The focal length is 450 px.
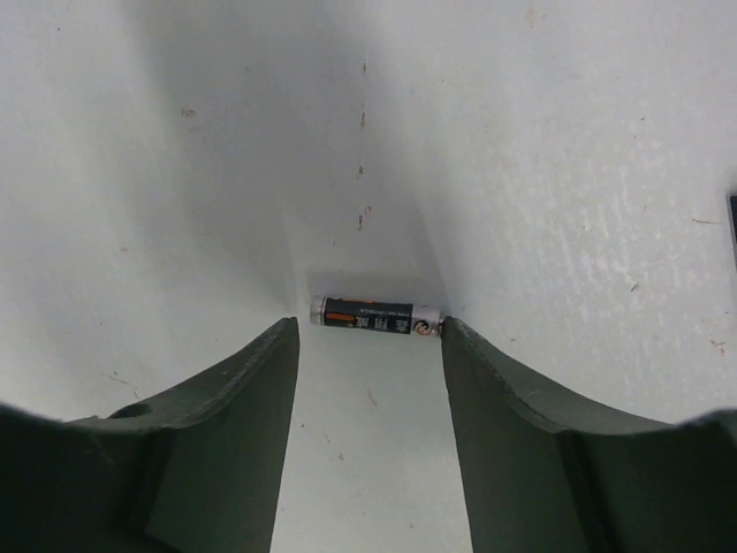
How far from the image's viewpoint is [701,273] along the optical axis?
137 millimetres

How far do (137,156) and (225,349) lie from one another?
7.4 cm

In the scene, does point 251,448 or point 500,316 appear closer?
point 251,448

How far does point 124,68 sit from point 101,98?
0.013 meters

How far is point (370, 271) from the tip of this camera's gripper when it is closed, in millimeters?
20

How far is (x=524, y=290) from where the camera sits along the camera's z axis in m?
0.146

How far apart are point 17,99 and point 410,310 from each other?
0.498ft

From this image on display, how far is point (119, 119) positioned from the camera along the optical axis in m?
0.149

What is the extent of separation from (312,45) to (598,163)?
9.2 centimetres

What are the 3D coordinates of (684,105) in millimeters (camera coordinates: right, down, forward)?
(88, -49, 125)

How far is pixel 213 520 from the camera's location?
2.92 inches

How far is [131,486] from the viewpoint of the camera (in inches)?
2.10

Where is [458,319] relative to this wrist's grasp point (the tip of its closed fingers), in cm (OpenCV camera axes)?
(3.0, -0.3, 0.2)

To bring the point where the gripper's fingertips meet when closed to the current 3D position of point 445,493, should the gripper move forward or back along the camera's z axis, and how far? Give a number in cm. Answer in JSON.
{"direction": "forward", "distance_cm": 2.2}

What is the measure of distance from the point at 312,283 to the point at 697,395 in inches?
5.27

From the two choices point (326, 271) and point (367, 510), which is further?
point (367, 510)

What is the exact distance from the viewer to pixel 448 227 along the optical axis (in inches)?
5.66

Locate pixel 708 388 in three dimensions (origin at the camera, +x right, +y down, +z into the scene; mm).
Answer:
(110, 36, 146)

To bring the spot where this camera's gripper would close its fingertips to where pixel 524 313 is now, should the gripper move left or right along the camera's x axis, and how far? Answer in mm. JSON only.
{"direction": "right", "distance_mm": 51}

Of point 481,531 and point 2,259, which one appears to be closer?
point 481,531

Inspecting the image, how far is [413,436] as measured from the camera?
0.167 m

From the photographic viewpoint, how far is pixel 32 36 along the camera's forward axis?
0.146m

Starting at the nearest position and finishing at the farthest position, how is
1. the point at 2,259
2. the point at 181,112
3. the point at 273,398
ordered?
1. the point at 273,398
2. the point at 181,112
3. the point at 2,259

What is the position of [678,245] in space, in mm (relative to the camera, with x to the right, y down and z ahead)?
(93, -10, 136)

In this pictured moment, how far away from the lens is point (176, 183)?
152 millimetres

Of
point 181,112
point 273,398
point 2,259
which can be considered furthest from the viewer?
point 2,259

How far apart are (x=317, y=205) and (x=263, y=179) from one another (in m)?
0.020
